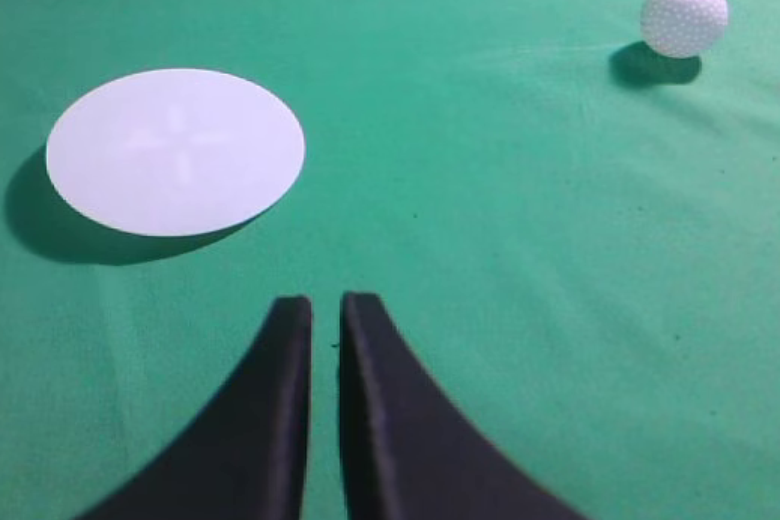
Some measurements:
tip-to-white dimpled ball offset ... Right: 17.0 cm, then up: 0.7 cm, then forward: 25.1 cm
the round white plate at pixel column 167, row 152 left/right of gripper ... Left
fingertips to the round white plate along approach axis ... 21.9 cm
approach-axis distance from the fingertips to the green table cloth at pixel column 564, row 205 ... 17.9 cm
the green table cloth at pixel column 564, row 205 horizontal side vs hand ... Right
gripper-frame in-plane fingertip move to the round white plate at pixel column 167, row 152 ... Left: 7.2 cm, then down: 4.8 cm
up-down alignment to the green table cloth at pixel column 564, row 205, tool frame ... Down: 5.6 cm
